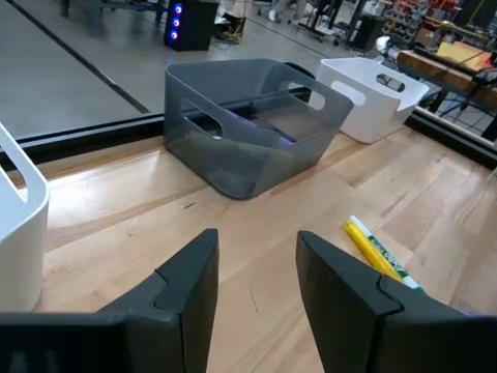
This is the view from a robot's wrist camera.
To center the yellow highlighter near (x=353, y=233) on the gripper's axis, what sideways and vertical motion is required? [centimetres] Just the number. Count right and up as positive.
10.6, -9.6
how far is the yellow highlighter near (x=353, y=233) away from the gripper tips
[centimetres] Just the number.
24.0
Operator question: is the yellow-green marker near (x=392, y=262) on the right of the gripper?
Yes.
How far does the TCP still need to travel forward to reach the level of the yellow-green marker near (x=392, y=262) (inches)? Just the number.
6.4
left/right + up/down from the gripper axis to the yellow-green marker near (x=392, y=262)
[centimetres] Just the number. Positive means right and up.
13.3, -10.9
